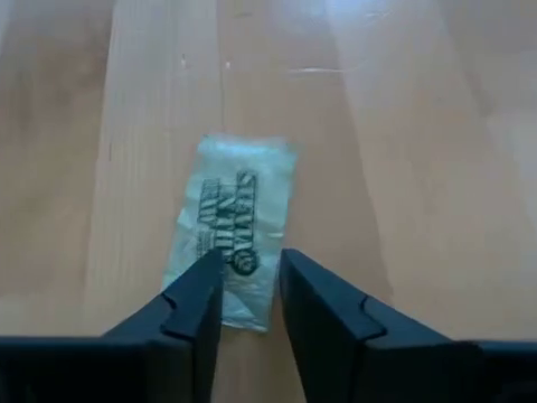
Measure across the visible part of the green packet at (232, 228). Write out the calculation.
Real span ~ 3.4 cm
Endpoints: (178, 219), (282, 237)
Apparent span = sqrt((282 - 178)**2 + (237 - 219)**2) = 106 px
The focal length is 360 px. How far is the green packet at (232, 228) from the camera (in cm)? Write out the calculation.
Distance from the camera = focal length * real span / apparent span = 360 * 3.4 / 106 = 11.5 cm
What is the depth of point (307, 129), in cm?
12.9
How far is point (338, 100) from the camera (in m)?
0.13
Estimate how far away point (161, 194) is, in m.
0.12
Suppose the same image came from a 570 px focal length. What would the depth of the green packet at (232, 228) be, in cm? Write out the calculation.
Distance from the camera = focal length * real span / apparent span = 570 * 3.4 / 106 = 18.3 cm
